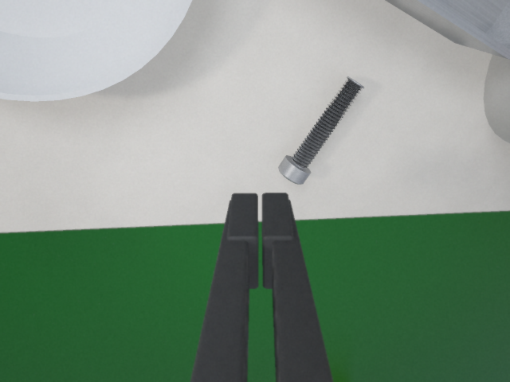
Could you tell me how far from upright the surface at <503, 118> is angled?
0°

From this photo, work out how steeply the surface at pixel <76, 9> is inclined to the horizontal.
0°

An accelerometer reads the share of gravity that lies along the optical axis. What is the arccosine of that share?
36°

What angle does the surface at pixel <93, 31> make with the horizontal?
50°

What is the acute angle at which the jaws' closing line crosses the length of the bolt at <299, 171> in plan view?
57°

